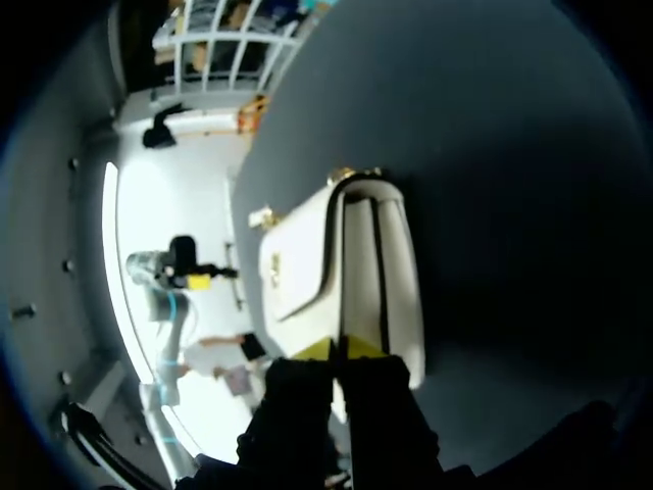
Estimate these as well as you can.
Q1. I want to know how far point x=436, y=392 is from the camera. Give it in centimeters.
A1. roughly 12.8 centimeters

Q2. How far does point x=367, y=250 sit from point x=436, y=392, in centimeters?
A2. roughly 12.1 centimeters

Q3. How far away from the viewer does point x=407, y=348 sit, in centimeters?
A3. roughly 12.5 centimeters

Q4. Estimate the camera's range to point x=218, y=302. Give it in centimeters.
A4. roughly 234.6 centimeters

